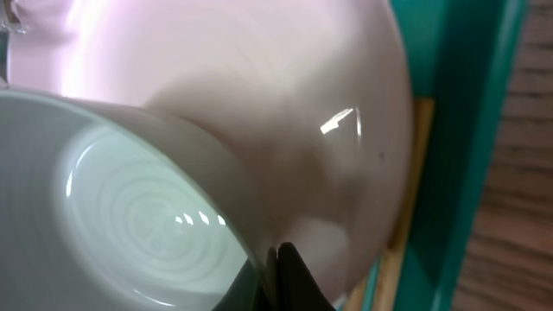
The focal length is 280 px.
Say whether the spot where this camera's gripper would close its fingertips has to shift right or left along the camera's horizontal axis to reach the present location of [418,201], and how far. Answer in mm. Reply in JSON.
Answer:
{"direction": "right", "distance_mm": 50}

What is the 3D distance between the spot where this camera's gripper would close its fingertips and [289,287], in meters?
0.032

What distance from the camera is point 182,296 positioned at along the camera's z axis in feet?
0.411

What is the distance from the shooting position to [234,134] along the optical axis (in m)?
0.116

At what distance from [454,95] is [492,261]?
5.9cm

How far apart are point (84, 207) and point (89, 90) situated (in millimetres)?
58

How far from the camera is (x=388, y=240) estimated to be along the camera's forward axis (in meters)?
0.102

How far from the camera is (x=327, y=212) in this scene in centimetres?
10.6

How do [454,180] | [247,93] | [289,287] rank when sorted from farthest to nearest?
[247,93]
[454,180]
[289,287]

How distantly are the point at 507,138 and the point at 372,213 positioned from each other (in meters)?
0.048

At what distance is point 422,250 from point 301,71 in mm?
76

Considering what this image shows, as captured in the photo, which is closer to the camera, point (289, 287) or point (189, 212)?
point (289, 287)

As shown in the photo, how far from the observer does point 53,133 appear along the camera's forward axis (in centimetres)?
11.0

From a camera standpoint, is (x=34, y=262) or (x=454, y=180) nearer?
(x=454, y=180)

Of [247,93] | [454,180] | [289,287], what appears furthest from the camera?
[247,93]

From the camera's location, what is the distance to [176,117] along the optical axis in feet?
0.403

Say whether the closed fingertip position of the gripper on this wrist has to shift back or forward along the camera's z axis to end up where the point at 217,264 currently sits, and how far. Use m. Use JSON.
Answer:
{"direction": "forward", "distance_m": 0.022}

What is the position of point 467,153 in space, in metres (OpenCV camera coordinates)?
(0.058, 0.000, 0.084)

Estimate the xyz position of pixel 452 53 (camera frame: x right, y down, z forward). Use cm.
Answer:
(5.4, -3.0, 8.4)

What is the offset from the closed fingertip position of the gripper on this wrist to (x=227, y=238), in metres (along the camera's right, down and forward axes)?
(-0.018, -0.001, 0.018)

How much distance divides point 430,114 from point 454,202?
2.9cm

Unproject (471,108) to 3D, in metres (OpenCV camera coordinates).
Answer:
(0.058, -0.014, 0.081)

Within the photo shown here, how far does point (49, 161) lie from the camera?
11.3 cm

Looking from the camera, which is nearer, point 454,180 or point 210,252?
point 454,180

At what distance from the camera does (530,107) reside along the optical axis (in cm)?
8.4

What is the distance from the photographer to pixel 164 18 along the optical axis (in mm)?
117
